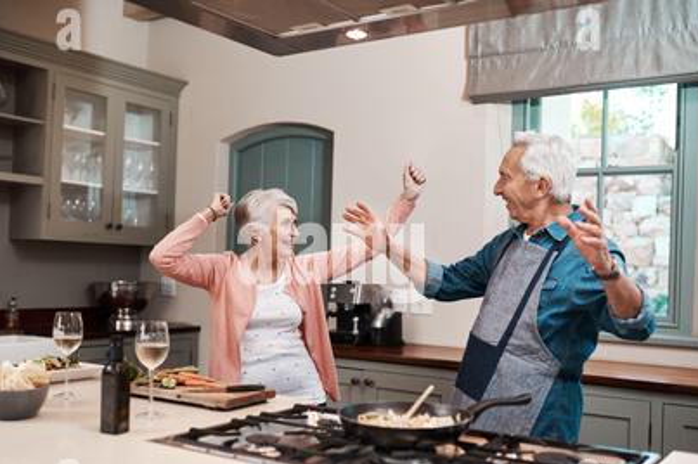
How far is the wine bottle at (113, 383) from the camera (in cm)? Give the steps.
Endpoints: (116, 333), (114, 434)
Real span ≈ 20.6 cm
Apparent span = √((116 − 114)² + (434 − 333)²) = 101 px
Focal length ≈ 750 px
Depth = focal length × real span / apparent span = 750 × 20.6 / 101 = 153.0 cm
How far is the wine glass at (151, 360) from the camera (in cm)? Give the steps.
Endpoints: (151, 320), (151, 421)
Real span ≈ 22.2 cm
Apparent span = 421 − 320 = 101 px
Depth = focal length × real span / apparent span = 750 × 22.2 / 101 = 164.9 cm
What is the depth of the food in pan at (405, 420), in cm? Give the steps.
Endpoints: (357, 416), (456, 423)
Real span ≈ 19.3 cm
Apparent span = √((456 − 357)² + (423 − 416)²) = 99 px
Depth = focal length × real span / apparent span = 750 × 19.3 / 99 = 146.2 cm
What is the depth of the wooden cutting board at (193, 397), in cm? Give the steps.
Endpoints: (130, 390), (275, 397)
Real span ≈ 36.2 cm
Apparent span = √((275 − 130)² + (397 − 390)²) = 145 px
Depth = focal length × real span / apparent span = 750 × 36.2 / 145 = 187.2 cm
